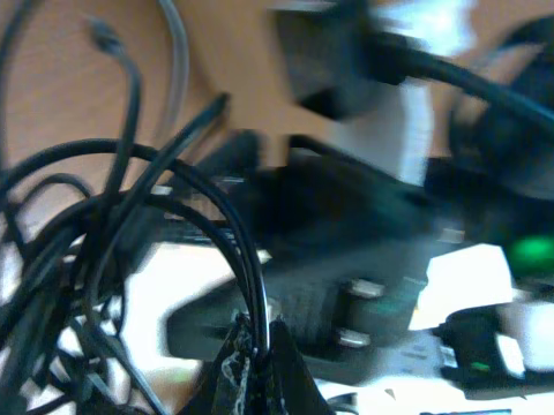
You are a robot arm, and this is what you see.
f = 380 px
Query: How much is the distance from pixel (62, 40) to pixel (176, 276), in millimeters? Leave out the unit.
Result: 362
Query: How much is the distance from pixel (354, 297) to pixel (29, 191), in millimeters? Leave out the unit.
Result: 391
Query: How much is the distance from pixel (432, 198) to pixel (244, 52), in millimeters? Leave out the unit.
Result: 760
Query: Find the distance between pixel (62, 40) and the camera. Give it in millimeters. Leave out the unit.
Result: 477
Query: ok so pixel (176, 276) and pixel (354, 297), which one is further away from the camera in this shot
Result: pixel (176, 276)
